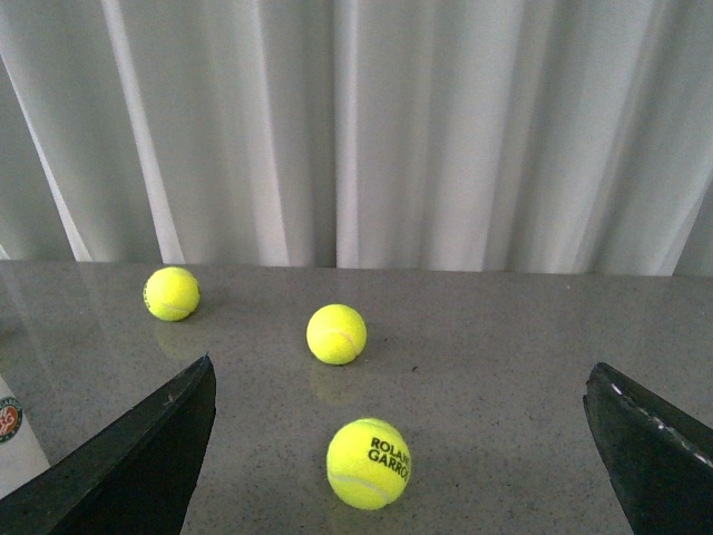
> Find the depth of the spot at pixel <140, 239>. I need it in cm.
Roughly 74.0 centimetres
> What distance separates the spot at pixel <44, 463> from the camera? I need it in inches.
Roughly 13.1 inches
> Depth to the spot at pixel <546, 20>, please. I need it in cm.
Roughly 54.7 centimetres
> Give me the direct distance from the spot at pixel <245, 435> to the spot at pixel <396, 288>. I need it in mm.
Roughly 320 millimetres
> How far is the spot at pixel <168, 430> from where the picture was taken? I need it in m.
Roughly 0.079 metres
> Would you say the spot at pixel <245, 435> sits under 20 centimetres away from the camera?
No
